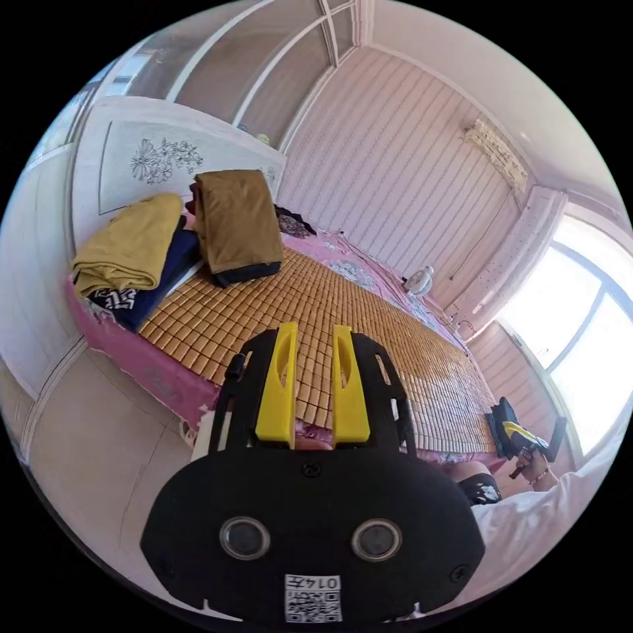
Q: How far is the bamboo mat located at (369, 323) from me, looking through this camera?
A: The camera is 73 centimeters from the bamboo mat located at (369, 323).
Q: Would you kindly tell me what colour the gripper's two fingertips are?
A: The gripper's two fingertips are yellow.
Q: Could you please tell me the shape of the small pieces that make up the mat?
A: Small rectangles
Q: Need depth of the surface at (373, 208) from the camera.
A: It's roughly 167 centimeters from the lens.
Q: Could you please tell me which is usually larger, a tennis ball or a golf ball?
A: A tennis ball
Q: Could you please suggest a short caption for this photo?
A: A gripper faces a bed with folded clothes on it in a bright bedroom.
